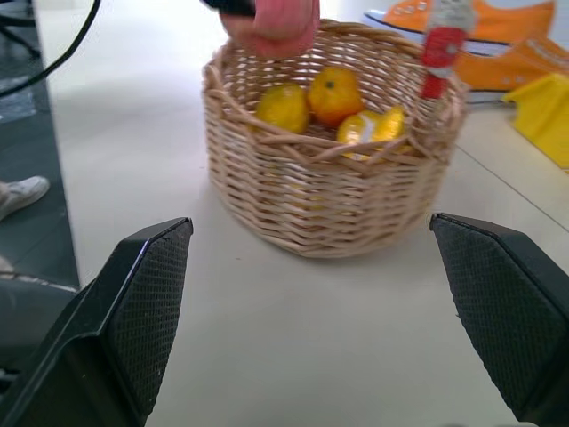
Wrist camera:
range to pixel x=404, y=135 - 19.1 centimetres.
closer to camera (pixel x=525, y=95 vs pixel x=377, y=102) - Pixel x=377, y=102.
pixel x=332, y=173 observed depth - 19.3 centimetres.
d(pixel x=377, y=102, pixel x=428, y=89) - 16.6 centimetres.
